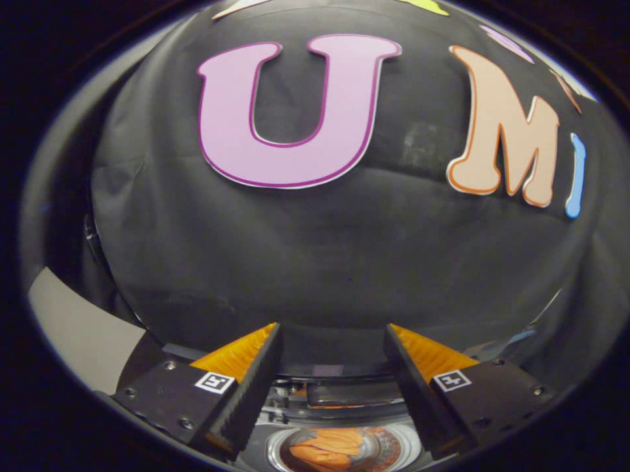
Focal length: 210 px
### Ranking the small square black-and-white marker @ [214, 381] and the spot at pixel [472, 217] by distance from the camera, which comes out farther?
I'd go with the spot at pixel [472, 217].

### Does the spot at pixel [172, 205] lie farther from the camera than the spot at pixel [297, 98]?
yes

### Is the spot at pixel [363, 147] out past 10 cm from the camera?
yes

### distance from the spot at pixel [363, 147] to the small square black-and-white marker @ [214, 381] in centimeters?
They're about 29.7 cm apart.

